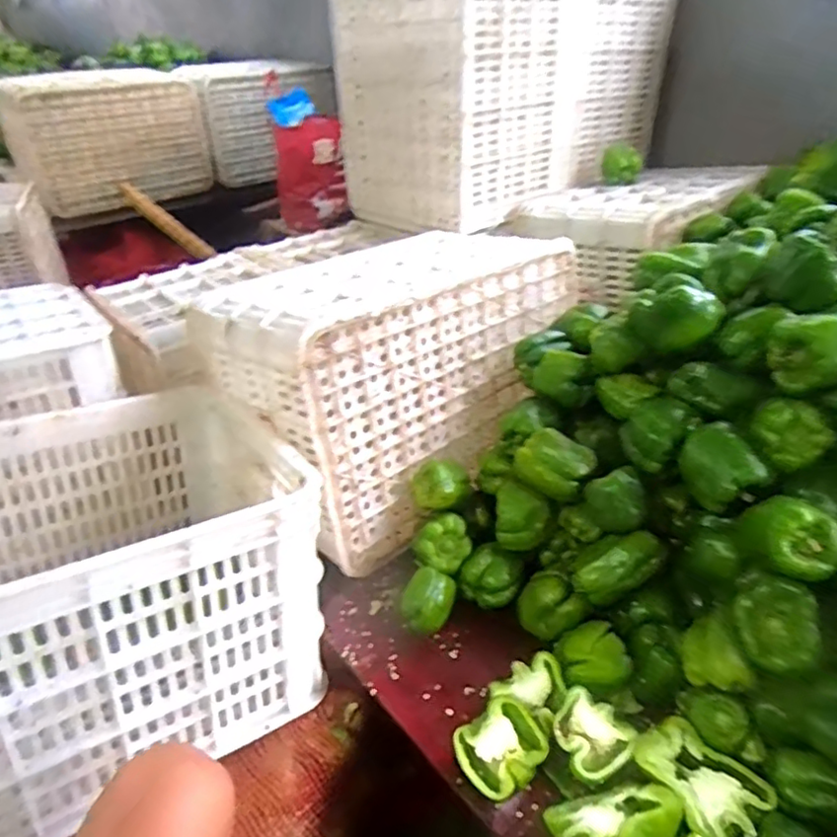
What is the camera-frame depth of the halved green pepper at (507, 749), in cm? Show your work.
Edge pixels: (466, 778), (536, 718)
Real size across the view: about 8.5 cm
Size in the image = sqrt((536 - 466)^2 + (778 - 718)^2) = 92 px
Focal length: about 610 px
Depth = focal length * real size / size in the image = 610 * 8.5 / 92 = 56.4 cm
